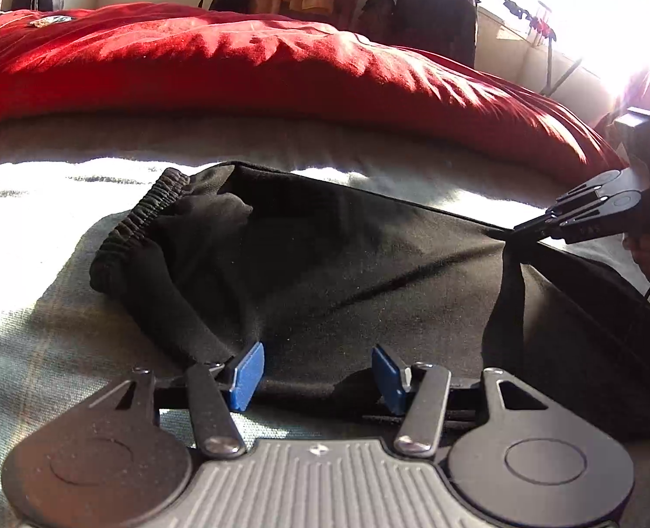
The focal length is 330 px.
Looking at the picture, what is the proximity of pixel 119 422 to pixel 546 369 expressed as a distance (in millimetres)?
242

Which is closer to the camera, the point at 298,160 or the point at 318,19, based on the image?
the point at 298,160

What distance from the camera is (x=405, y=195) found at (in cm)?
30.4

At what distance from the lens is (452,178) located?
14.32 inches

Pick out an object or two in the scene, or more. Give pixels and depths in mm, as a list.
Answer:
- black trousers (344, 276): 200 mm

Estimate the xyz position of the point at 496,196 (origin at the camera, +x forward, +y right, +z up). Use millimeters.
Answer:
(366, 218, 87)

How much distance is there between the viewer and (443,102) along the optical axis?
38.5cm

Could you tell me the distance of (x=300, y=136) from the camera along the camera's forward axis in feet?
1.127

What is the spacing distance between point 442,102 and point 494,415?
42.7 centimetres

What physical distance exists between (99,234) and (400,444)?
216 mm

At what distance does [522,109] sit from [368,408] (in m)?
0.583

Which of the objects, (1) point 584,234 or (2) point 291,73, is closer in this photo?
(1) point 584,234

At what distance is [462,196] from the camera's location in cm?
33.7

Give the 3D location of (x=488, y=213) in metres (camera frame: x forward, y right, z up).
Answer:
(0.327, 0.182, 0.057)

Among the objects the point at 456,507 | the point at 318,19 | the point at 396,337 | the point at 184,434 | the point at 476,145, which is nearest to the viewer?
the point at 456,507

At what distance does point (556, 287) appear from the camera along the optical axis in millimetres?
252

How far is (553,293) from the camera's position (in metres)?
0.245

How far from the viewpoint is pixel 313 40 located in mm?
361
